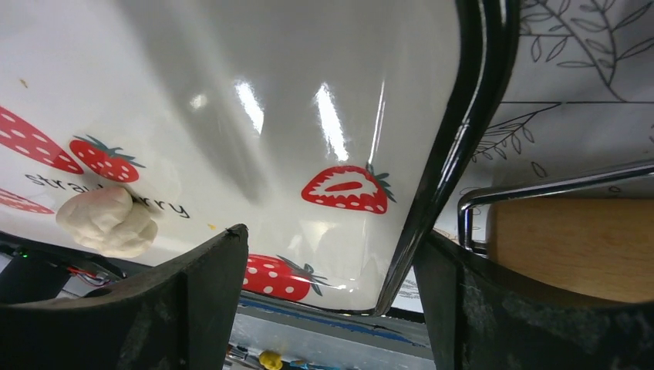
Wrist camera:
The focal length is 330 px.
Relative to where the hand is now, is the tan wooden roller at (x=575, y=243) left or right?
right
